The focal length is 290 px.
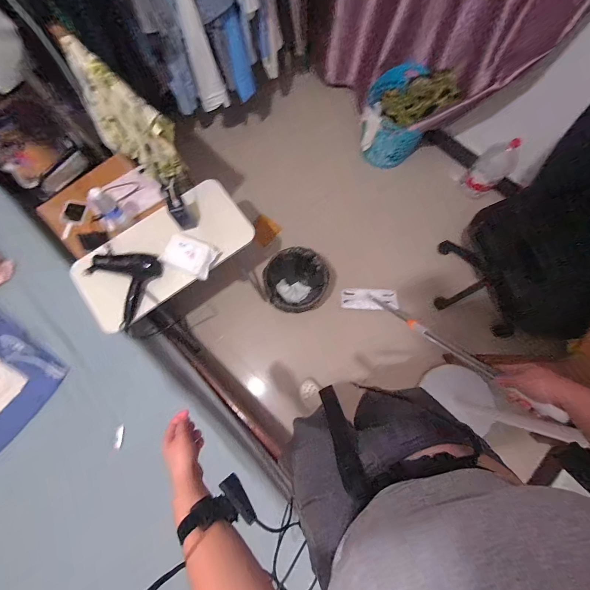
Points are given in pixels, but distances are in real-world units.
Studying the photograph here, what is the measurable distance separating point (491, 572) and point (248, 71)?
1.65 meters

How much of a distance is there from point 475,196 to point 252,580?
207.3cm

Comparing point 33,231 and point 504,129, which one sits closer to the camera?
point 33,231

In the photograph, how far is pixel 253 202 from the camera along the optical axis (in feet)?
6.85

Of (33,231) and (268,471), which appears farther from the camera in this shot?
(33,231)

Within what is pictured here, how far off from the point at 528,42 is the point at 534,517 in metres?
1.51

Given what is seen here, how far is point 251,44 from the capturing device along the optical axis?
1.24 metres

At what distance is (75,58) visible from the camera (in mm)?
751

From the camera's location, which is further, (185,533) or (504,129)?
(504,129)

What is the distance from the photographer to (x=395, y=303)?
139.9cm

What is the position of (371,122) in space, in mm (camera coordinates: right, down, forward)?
(363, -830, 1424)

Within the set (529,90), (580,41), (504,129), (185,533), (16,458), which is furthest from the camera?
(504,129)

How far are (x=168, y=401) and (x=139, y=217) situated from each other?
719 millimetres

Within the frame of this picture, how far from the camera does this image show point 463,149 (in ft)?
5.35

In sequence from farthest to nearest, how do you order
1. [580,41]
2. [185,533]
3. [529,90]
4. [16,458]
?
1. [529,90]
2. [580,41]
3. [16,458]
4. [185,533]

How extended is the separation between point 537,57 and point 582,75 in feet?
0.51

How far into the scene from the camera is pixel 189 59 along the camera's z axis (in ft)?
3.90

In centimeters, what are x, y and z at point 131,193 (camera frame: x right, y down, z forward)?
(-61.2, -37.6, 108.2)

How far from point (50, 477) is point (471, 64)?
2190 millimetres

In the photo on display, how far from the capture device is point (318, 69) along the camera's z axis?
5.786 feet

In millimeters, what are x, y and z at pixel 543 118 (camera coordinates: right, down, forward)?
(1003, -712, 1213)

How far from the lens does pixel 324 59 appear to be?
5.511 ft

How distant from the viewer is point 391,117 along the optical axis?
1.50 m
